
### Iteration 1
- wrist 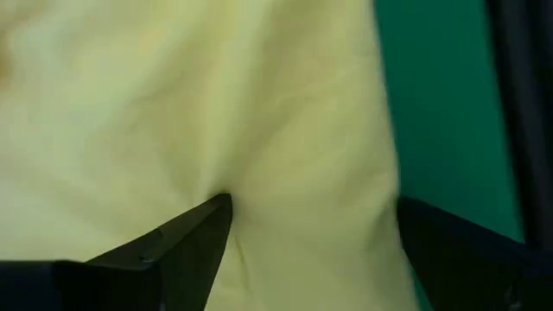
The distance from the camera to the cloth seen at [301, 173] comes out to 10.8 cm.

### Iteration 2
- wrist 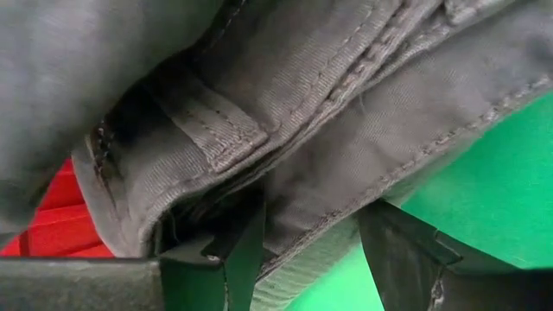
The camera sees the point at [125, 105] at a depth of 8.6 cm.
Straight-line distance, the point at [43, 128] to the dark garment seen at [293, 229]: 7.5 cm.
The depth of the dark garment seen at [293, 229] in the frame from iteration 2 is 9.8 cm.
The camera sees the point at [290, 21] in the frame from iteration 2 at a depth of 7.7 cm.
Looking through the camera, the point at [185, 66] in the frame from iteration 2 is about 8.7 cm away.
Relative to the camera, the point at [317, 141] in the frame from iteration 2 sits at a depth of 8.8 cm.
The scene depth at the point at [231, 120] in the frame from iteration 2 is 7.6 cm.
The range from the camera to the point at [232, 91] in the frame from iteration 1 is 11.0 cm.
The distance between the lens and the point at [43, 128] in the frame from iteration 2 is 6.2 cm.
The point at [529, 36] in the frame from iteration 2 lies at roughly 7.1 cm from the camera.
